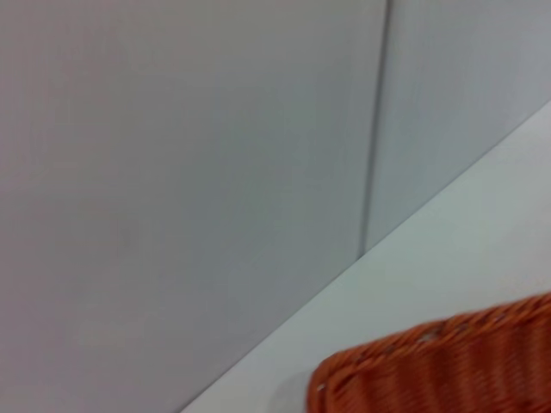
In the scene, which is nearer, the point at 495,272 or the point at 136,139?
the point at 136,139

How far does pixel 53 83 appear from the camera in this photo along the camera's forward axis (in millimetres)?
193

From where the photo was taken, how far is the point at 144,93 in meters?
0.229

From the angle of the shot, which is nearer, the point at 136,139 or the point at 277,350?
the point at 136,139

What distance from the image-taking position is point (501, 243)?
502 mm

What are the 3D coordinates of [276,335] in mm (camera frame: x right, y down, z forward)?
(6, 106, 438)

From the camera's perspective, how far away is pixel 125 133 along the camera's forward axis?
232mm

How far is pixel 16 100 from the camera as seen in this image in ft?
0.611

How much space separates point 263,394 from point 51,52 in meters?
0.311

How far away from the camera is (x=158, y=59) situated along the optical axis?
0.226 metres

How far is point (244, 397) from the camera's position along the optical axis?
16.13 inches

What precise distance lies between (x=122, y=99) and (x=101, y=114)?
0.45 inches

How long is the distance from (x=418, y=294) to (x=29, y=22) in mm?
381

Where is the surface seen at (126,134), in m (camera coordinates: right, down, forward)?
(-0.063, -0.033, 0.233)

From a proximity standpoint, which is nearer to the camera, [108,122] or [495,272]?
[108,122]

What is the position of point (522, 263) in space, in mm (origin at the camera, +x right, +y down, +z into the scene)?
(232, 51, 487)

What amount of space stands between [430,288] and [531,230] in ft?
0.430

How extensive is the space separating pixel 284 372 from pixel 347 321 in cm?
7.0

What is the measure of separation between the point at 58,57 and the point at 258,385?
1.002ft

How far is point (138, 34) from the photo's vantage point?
213mm

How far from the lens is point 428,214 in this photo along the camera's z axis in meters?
0.535
